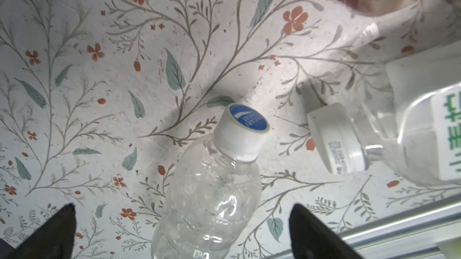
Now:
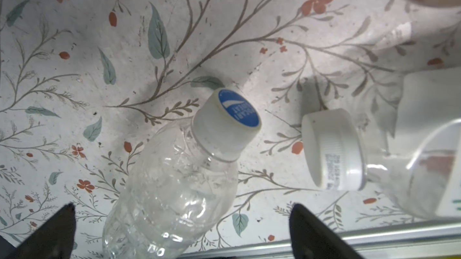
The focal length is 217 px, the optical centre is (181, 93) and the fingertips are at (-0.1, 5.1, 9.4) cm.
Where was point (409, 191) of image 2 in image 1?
[407, 161]
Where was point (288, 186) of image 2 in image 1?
[312, 182]
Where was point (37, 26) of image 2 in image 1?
[79, 82]
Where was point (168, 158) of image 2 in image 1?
[199, 174]
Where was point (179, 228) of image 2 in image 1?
[217, 228]
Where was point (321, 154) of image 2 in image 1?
[325, 143]
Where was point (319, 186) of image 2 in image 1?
[332, 172]
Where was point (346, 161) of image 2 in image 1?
[346, 145]
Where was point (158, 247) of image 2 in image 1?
[202, 251]
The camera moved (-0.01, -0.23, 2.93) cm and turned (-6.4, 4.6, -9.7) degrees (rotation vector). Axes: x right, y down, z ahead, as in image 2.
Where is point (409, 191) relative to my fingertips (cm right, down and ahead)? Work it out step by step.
Match in image 1: (407, 161)
Lens distortion: small
Corrected for the turn = (407, 161) rotated by (6.4, -4.6, 9.7) degrees = (356, 163)
Parallax in x = 356 − 409 = -53 px
Pixels from centre = 356 − 181 = 175 px
Depth = (focal length × move right − pixels from centre × move ahead) ÷ parallax = (217 × (-0.01) − 175 × 2.93) ÷ (-53) = (-2.17 − 512.75) ÷ (-53) = -514.92 ÷ (-53) = 9.7 cm
Right of the camera ≈ 10.3 cm
Down from the camera ≈ 4.1 cm
Offset = (right, down, depth) − fingertips = (10.3, 4.1, 9.7) − (-0.1, 5.1, 9.4) = (10.4, -1.0, 0.3) cm
Would closing now pinch that exact spot? no
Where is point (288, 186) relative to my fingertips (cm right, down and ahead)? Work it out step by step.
Match in image 1: (312, 182)
Lens distortion: small, but non-square pixels can throw off triangulation
Depth by eye ≈ 17.0 cm
Right of the camera ≈ 8.4 cm
Down from the camera ≈ 6.8 cm
Offset = (right, down, depth) − fingertips = (8.4, 6.8, 17.0) − (-0.1, 5.1, 9.4) = (8.5, 1.7, 7.6) cm
Would closing now pinch that exact spot? no
